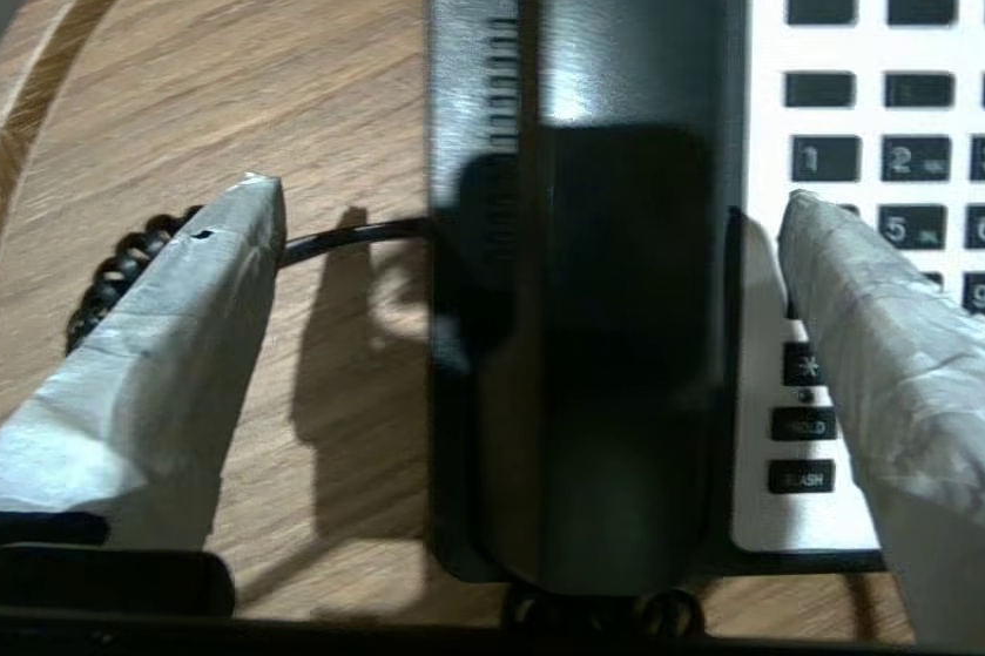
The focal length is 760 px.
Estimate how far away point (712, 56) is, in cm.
12.3
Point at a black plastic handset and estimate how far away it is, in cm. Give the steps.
Location: (604, 378)
Edges: (519, 198), (731, 207)
Size in the image = √((731 − 519)² + (207 − 198)²) = 212 px
Real size ≈ 3.6 cm
Depth = focal length × real size / size in the image = 760 × 3.6 / 212 = 12.9 cm
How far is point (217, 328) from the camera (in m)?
0.088
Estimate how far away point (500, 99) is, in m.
0.150
